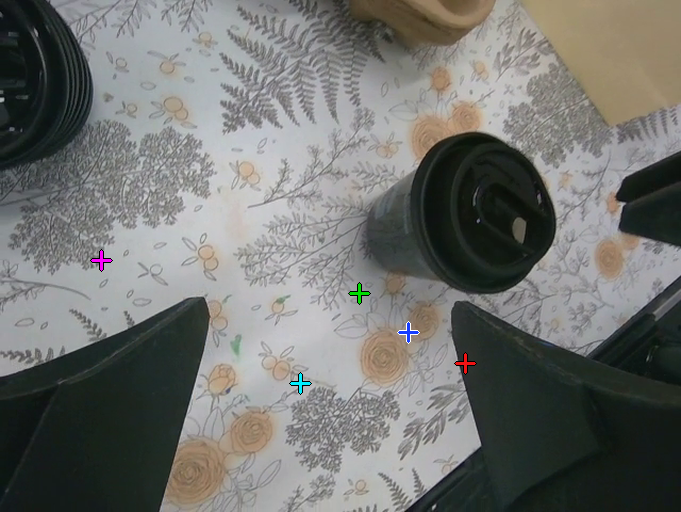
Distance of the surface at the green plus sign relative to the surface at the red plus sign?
around 17.1 centimeters
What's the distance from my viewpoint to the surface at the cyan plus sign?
around 28.3 centimeters
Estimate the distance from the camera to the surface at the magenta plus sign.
around 24.4 centimeters
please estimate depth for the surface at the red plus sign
around 13.5 centimeters
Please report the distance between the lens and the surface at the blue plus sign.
around 31.6 centimeters
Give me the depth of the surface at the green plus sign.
around 30.4 centimeters
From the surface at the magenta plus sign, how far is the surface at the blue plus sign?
around 21.3 centimeters
